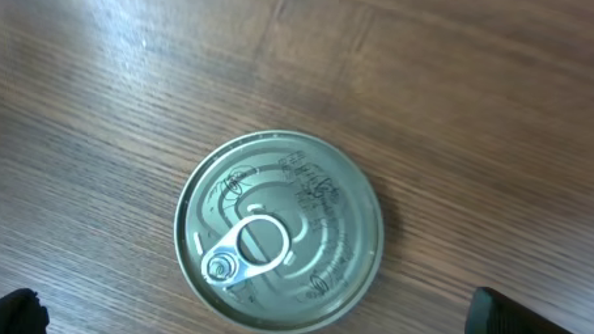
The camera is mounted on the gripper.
Taking depth into account, what's the distance between the spot at pixel [47, 16] and the spot at pixel [83, 88] in mm?
Answer: Roughly 36 millimetres.
Distance, the spot at pixel [352, 127] to the spot at pixel [72, 138] in mm?
Answer: Looks like 125 millimetres.
The spot at pixel [204, 201] or the spot at pixel [72, 138], which one's closer?
Answer: the spot at pixel [204, 201]
If you stretched a string from the spot at pixel [225, 184] straight to the spot at pixel [204, 201], how long would it be in mm?
Answer: My estimate is 10 millimetres.
